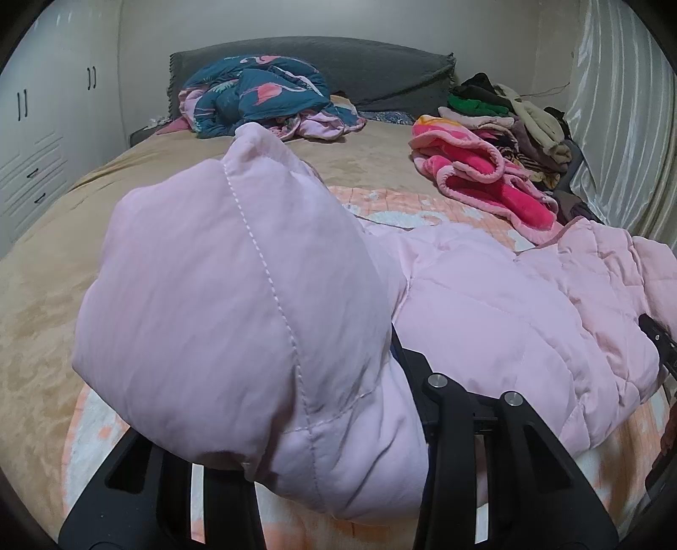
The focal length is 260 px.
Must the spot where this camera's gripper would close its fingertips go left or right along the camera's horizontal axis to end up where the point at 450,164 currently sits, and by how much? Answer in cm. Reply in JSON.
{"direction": "right", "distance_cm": 30.4}

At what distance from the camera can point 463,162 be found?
647 millimetres

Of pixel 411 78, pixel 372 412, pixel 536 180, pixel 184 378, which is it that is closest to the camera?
pixel 184 378

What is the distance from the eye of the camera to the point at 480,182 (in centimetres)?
61.0

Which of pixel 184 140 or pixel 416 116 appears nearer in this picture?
pixel 184 140

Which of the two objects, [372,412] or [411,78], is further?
[411,78]

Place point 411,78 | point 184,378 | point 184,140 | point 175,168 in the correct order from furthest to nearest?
point 411,78
point 184,140
point 175,168
point 184,378

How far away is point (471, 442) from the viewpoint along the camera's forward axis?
0.049 meters

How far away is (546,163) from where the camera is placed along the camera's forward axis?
1206mm

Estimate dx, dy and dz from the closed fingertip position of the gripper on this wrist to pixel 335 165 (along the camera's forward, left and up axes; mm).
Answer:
(581, 6, 333)

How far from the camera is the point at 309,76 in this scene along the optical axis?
3.564 feet

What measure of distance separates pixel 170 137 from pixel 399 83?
5.069 ft

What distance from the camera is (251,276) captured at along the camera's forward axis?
0.065m

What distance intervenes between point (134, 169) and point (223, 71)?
0.743 meters

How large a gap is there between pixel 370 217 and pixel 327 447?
1.481 feet

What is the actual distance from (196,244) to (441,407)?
0.269 ft

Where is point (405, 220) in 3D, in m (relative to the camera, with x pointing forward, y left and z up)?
(0.490, -0.131, 0.095)

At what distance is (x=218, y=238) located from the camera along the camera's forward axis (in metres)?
0.064

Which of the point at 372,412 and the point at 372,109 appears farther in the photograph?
the point at 372,109

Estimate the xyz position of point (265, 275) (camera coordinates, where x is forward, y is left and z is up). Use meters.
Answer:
(0.067, 0.019, -0.002)

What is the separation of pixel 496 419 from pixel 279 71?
1.439 m

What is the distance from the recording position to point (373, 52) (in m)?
1.373

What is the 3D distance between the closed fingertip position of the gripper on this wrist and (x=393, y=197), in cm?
48.6

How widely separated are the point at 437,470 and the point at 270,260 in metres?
0.069

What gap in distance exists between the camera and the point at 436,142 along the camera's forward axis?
0.693 m

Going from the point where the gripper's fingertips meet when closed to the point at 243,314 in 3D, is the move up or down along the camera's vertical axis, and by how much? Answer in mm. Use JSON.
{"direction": "up", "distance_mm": 23}

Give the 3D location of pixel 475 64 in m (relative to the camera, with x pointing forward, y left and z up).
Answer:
(1.401, -1.117, 1.665)
